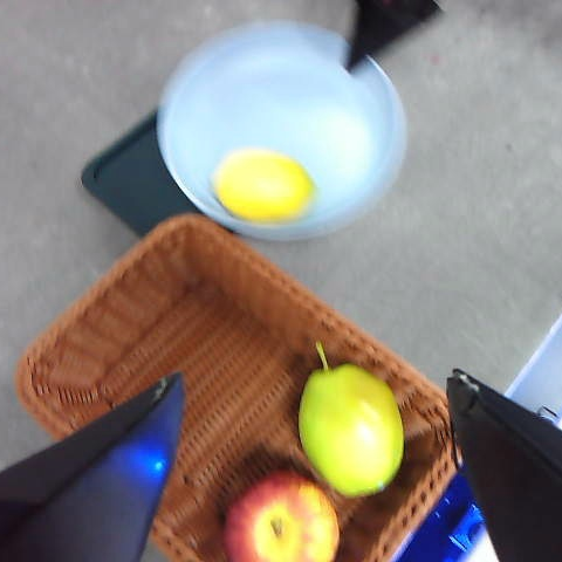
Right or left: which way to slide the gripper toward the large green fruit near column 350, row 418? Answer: Going by the photo, right.
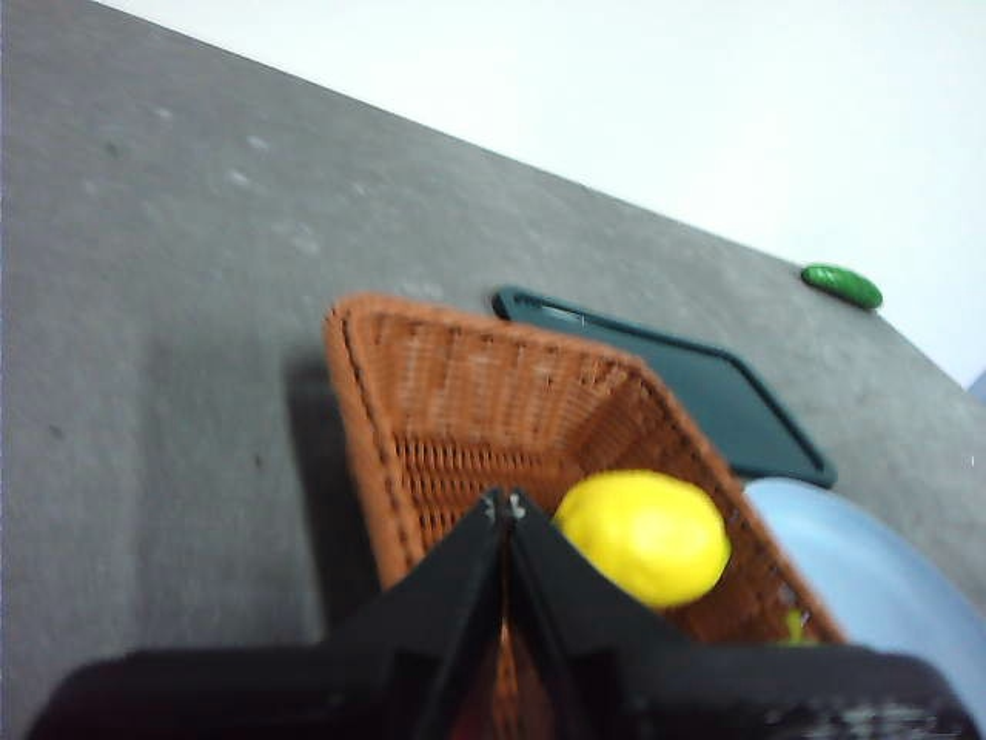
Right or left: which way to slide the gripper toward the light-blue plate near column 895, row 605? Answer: Going by the photo, right.
